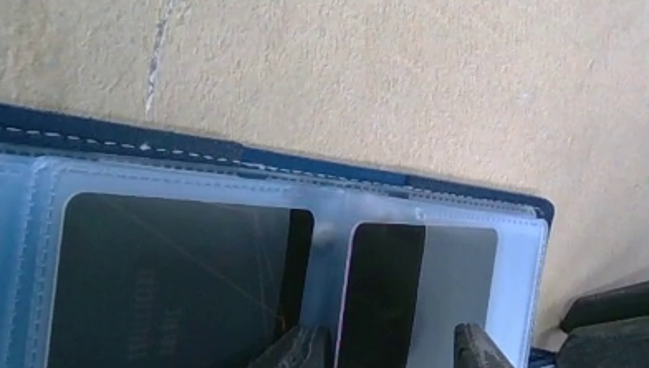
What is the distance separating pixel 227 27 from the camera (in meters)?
0.14

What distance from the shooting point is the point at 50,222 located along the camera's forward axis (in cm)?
11.0

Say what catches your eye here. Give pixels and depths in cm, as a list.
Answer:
- dark card (163, 314): 12.3 cm

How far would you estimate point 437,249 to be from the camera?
0.16 metres

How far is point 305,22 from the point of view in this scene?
0.488 ft

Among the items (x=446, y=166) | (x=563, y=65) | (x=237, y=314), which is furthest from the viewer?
(x=563, y=65)

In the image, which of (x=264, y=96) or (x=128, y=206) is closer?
(x=128, y=206)

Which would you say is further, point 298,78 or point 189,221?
point 298,78

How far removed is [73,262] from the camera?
0.369ft

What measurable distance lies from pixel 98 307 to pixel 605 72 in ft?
0.54

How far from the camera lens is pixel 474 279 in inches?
6.67

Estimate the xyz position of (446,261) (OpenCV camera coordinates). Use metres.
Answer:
(0.028, 0.018, 0.162)

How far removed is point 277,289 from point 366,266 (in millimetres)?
20

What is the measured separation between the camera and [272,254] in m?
0.14

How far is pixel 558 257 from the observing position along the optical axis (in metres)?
0.21

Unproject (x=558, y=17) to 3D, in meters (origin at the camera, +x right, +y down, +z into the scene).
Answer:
(0.066, -0.047, 0.197)
